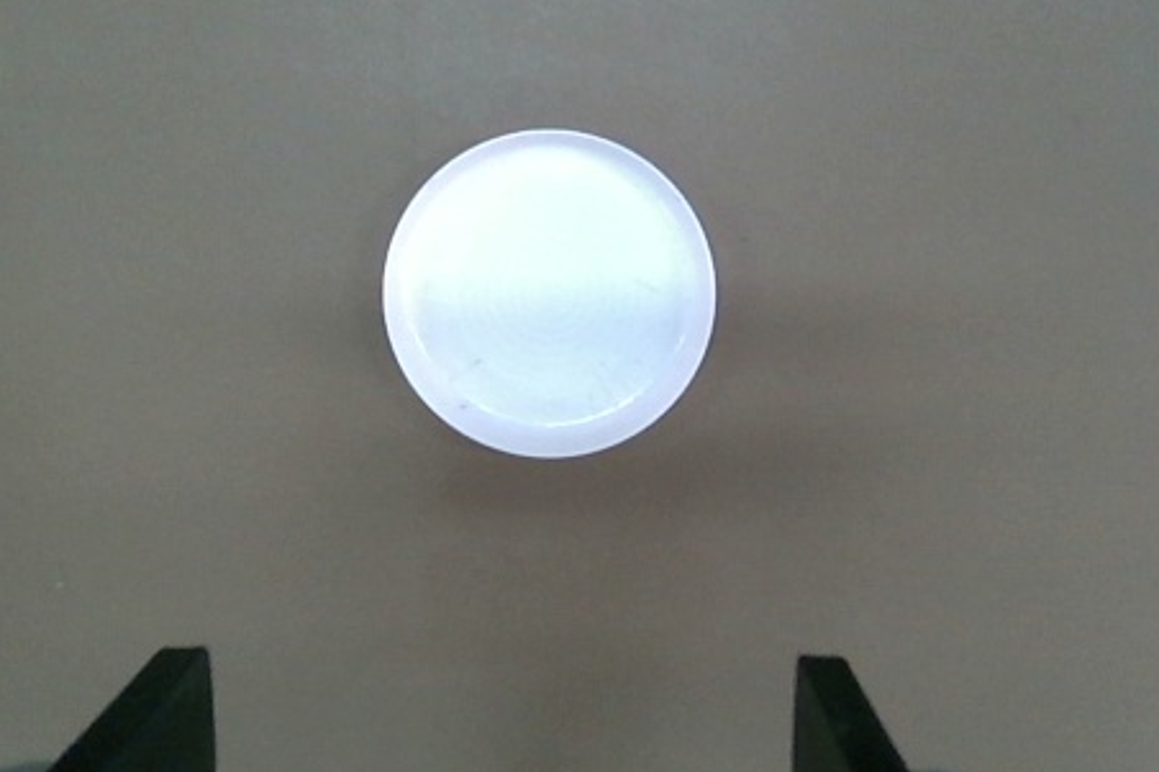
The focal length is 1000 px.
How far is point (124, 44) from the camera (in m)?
0.541
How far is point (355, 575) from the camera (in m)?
0.596
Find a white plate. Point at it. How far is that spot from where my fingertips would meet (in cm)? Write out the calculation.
Where the fingertips would meet: at (513, 678), depth ≈ 16.4 cm
White plate: at (552, 268), depth ≈ 55.6 cm
Forward = object depth - fingertip depth = 55.6 - 16.4 = 39.2 cm
Right of the fingertips ≈ -0.4 cm
Down from the fingertips ≈ -8.7 cm
Straight-line distance = sqrt(forward^2 + right^2 + down^2) = sqrt(39.2^2 + (-0.4)^2 + (-8.7)^2) = 40.2 cm
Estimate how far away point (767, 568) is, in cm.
59.7
